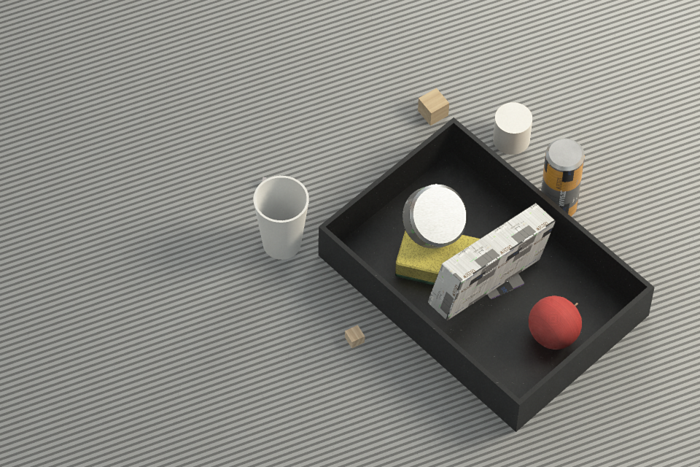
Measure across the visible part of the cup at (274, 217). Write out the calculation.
True span ≈ 6.5 cm
Endpoints: (257, 217), (305, 217)
Span in pixels = 305 − 257 = 48 px
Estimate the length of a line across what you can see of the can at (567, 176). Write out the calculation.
True span ≈ 5.2 cm
Endpoints: (543, 173), (580, 179)
Span in pixels = √((580 − 543)² + (179 − 173)²) = 37 px
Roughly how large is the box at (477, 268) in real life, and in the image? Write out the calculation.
True span ≈ 20.7 cm
Endpoints: (428, 302), (553, 219)
Span in pixels = √((553 − 428)² + (302 − 219)²) = 150 px
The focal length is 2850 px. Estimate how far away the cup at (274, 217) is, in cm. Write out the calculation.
Distance = focal length × true span / span in pixels = 2850 × 6.5 / 48 = 385.9 cm
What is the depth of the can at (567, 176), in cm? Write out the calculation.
Distance = focal length × true span / span in pixels = 2850 × 5.2 / 37 = 400.5 cm
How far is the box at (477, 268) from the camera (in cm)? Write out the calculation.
Distance = focal length × true span / span in pixels = 2850 × 20.7 / 150 = 393.3 cm
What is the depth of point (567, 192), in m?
3.904
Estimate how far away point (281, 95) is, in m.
4.075
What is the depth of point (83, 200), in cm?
397.7
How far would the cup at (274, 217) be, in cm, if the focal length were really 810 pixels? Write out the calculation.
Distance = focal length × true span / span in pixels = 810 × 6.5 / 48 = 109.7 cm
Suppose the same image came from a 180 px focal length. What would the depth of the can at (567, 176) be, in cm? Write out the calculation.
Distance = focal length × true span / span in pixels = 180 × 5.2 / 37 = 25.3 cm
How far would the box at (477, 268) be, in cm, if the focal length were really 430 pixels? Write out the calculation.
Distance = focal length × true span / span in pixels = 430 × 20.7 / 150 = 59.3 cm
